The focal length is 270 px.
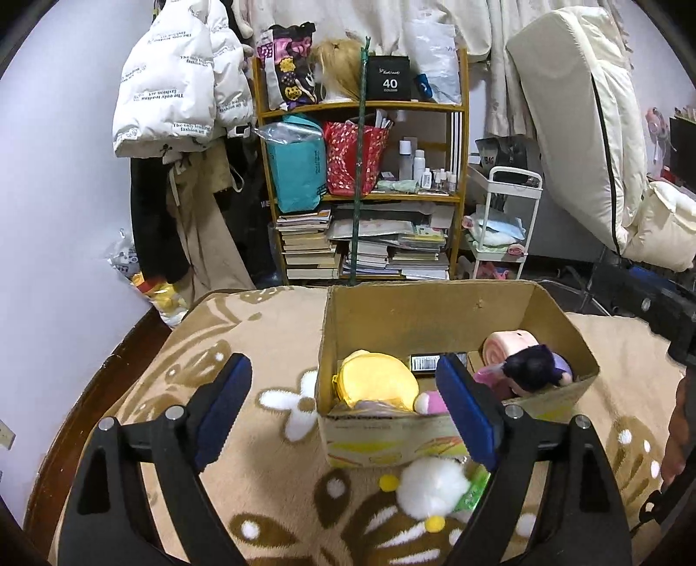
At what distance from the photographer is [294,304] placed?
1.399 ft

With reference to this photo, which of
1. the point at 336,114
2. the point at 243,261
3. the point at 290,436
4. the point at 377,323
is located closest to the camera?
the point at 290,436

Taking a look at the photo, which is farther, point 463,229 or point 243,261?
point 243,261

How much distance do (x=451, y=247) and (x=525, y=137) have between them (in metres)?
0.573

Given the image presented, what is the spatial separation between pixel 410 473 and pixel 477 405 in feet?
0.483

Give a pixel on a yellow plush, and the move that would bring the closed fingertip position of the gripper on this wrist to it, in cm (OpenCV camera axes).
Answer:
(374, 381), offset (2.9, 5.6, 10.9)

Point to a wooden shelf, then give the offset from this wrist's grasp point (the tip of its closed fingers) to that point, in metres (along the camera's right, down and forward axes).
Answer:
(391,197), offset (0.162, -0.333, 0.745)

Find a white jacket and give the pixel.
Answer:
(179,87)

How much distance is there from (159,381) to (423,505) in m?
0.374

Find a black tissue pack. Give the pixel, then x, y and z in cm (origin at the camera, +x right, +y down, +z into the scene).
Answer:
[429,362], at (9.5, 8.8, 28.2)

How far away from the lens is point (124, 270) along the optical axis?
0.736 metres

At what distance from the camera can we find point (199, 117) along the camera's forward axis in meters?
0.503

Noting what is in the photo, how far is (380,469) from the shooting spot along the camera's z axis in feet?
0.665

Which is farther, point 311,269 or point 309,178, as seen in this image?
point 311,269

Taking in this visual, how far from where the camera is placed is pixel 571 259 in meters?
1.110

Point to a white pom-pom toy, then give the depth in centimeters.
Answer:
(433,488), 15.0 centimeters

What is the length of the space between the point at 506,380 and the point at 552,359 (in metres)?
0.045

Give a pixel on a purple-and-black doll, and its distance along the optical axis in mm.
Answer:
(535, 370), 151 mm

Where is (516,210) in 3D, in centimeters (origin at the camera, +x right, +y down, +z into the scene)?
(71.5, -30.4, 91.7)

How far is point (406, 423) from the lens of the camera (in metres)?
0.146

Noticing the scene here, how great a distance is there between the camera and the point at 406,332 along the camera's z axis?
0.292 metres

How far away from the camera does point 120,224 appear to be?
0.756 metres

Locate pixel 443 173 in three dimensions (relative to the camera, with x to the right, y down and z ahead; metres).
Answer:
(0.365, -0.412, 0.888)
